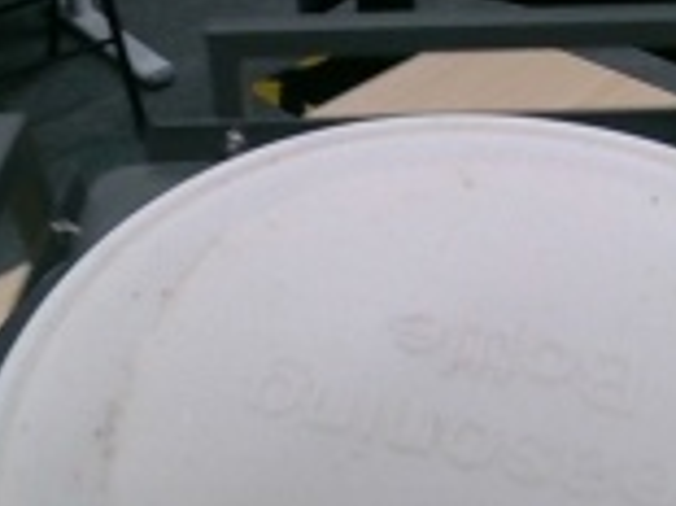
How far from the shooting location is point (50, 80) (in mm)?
2426

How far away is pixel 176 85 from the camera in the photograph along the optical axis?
2.32 meters

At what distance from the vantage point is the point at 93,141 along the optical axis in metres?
2.19

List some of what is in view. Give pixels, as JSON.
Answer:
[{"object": "lid", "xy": [534, 464]}]

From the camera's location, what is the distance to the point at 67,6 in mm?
2582
